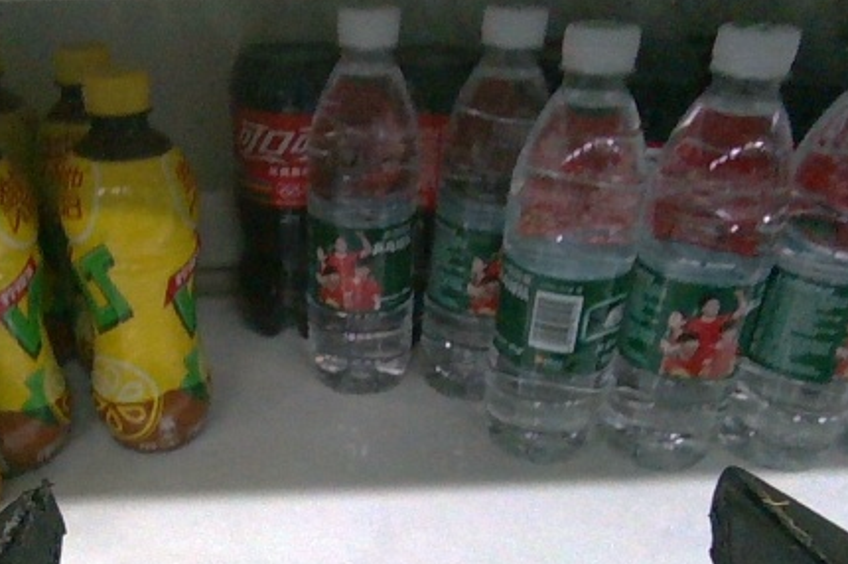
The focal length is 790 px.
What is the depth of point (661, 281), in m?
0.38
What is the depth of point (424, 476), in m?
0.43
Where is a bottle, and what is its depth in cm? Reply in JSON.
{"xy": [574, 206], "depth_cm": 36.4}
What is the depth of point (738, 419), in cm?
42.7
